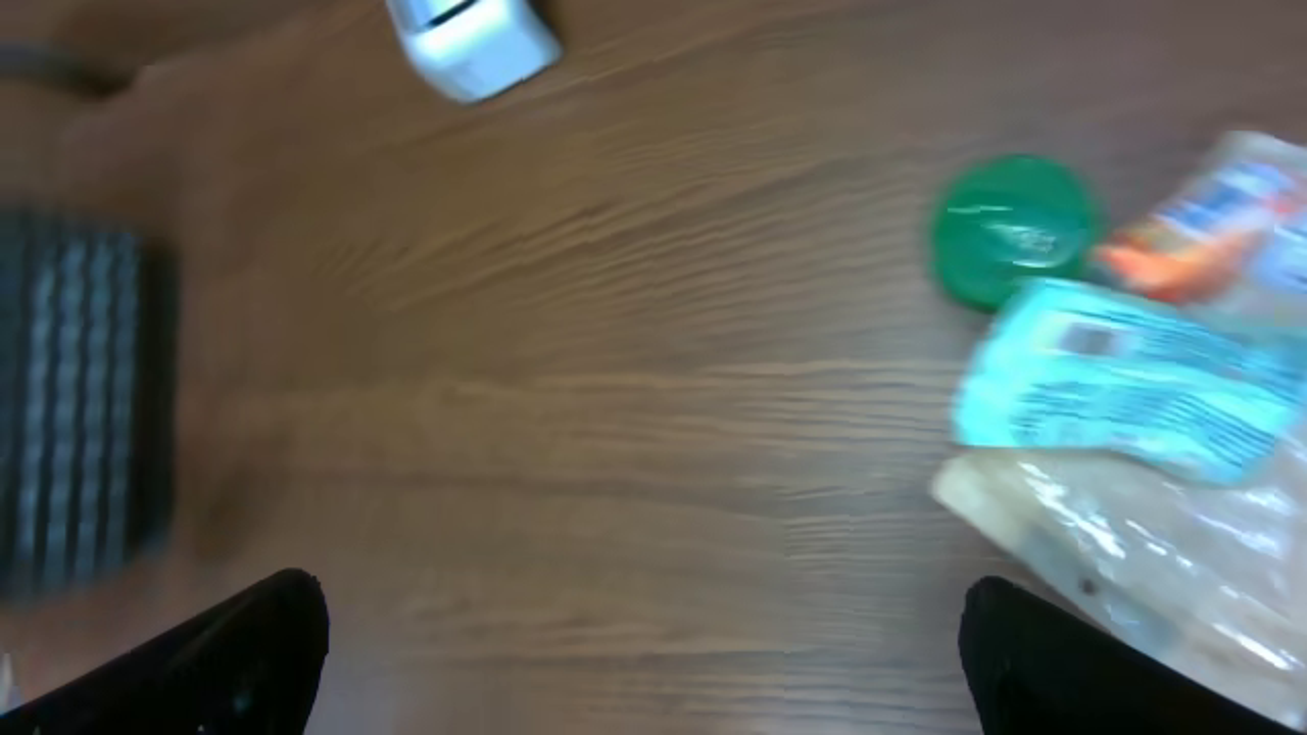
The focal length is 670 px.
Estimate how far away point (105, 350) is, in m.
0.629
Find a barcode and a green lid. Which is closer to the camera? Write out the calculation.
Barcode: pixel (1091, 339), depth ~ 24.1 cm
Green lid: pixel (1013, 231), depth ~ 26.8 cm
Comparison: 24.1 < 26.8
Closer to the camera: barcode
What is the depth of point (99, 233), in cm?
63.6
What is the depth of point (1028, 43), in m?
0.350
